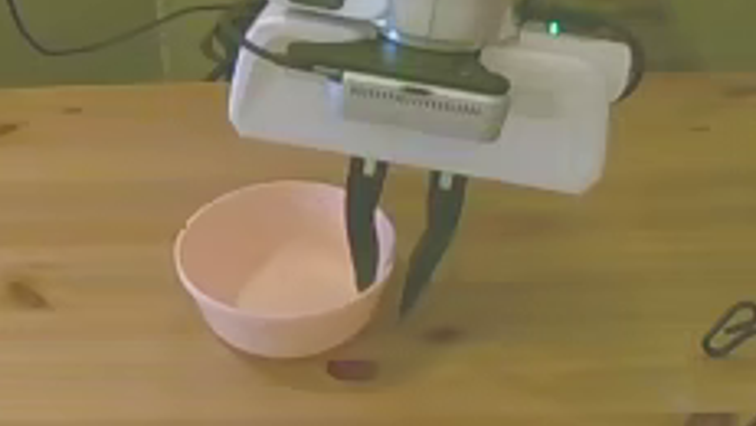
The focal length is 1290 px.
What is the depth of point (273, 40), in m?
0.662
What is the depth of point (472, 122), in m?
0.664
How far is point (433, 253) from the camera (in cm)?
70.5
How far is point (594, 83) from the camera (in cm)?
64.5
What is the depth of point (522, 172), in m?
0.670
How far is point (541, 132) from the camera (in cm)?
66.0
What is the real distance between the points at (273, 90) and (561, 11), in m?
0.152
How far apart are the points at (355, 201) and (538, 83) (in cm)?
11.9
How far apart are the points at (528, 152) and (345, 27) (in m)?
0.115
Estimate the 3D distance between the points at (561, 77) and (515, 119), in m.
0.032
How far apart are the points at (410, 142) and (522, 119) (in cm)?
5.8
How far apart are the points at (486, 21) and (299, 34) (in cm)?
9.5
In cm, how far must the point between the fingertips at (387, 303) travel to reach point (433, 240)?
5.4
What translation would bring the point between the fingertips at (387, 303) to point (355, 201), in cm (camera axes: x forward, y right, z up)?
-3.3, -2.0, 5.8
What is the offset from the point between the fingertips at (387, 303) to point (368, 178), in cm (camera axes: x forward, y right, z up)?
-4.0, -1.4, 7.1
